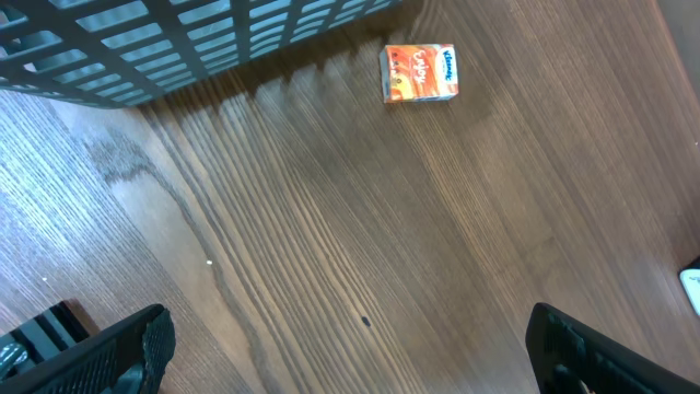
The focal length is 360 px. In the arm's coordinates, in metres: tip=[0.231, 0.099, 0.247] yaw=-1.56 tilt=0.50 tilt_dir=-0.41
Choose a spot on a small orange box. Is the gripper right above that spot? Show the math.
Small orange box: at (419, 66)
Spot straight below the gripper: (290, 231)
Gap right in the picture ≈ 0.121 m
Gap up in the picture ≈ 0.163 m
Picture right, in the arm's axes = (cos(yaw), sin(yaw)) = (cos(-1.56), sin(-1.56)) = (0.011, -1.000)
Picture up, in the arm's axes = (-sin(yaw), cos(yaw)) = (1.000, 0.011)
Move = gap right × picture right + gap up × picture up = 0.121 × (0.011, -1.000) + 0.163 × (1.000, 0.011) = (0.164, -0.119) m
Goal = tip + move = (0.231, 0.099) + (0.164, -0.119) = (0.395, -0.020) m
Length of the move = √(0.164² + (-0.119)²) = 0.203 m
Lined up (within 0.02 m)? 0.203 ≥ 0.02, so no
